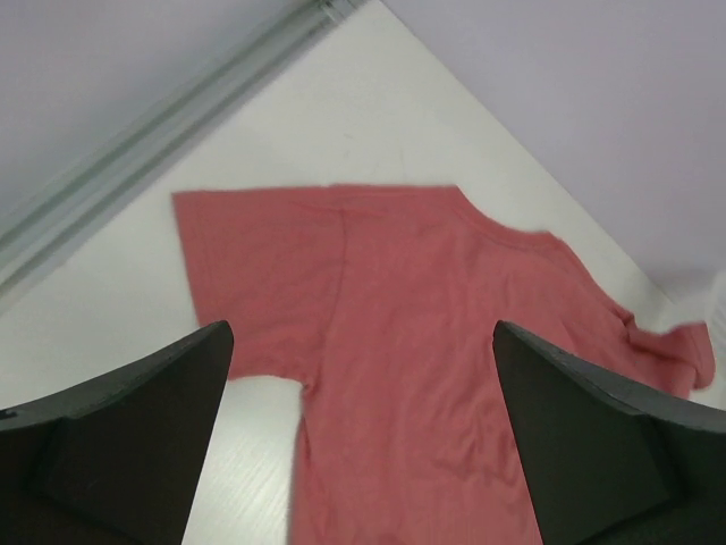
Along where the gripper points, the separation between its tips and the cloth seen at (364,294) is 214 mm.
